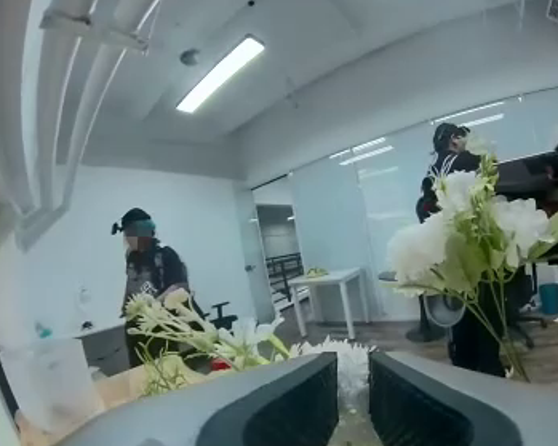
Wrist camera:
> Could you check if the person @ (151, 278) is closer to the camera than 0.8 m?
A) No
B) Yes
A)
> Taking depth into account, what's the distance between the person @ (151, 278) and the spot at pixel (264, 119)?
A) 10.66 m
B) 5.60 m
C) 20.27 m
D) 2.95 m
D)
> Can you tell how much farther the camera is from the spot at pixel (264, 119) than from the spot at pixel (443, 347)?
A) 1.15 m
B) 3.71 m
C) 2.06 m
D) 6.66 m
C)
